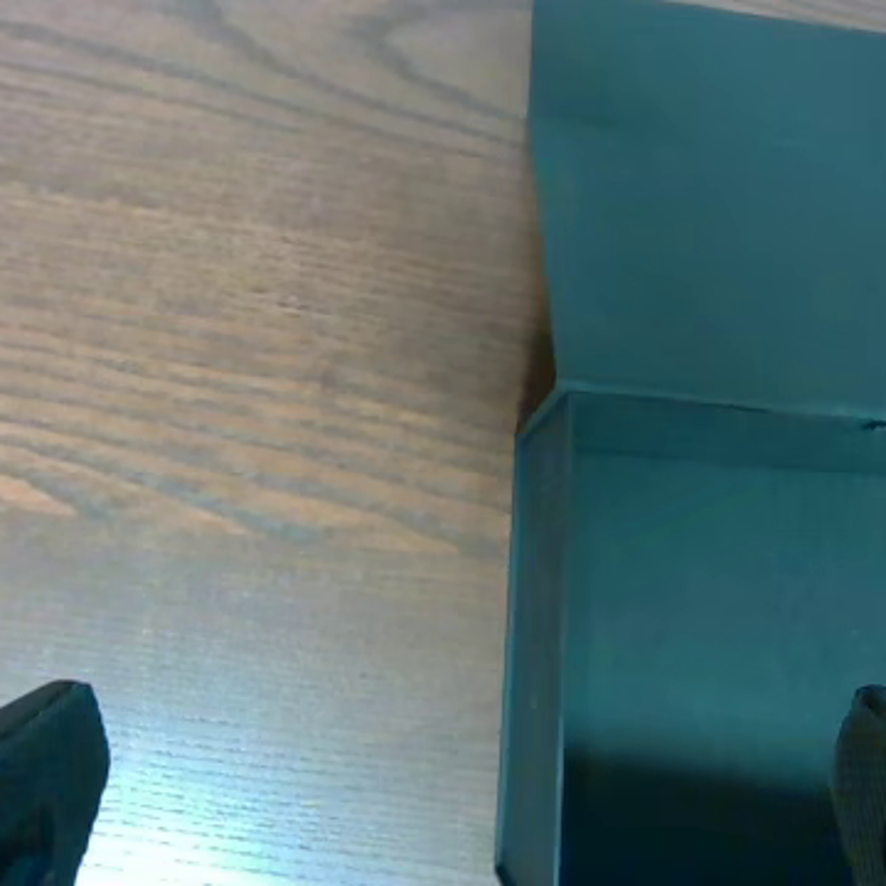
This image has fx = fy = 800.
<question>So in this frame, is the gripper off to the left or the right of the box seen at <788, 513>?</question>
<answer>left</answer>
<question>i'm wondering: would 120 mm forward take the fingertips past the box seen at <788, 513>?</question>
<answer>No.</answer>
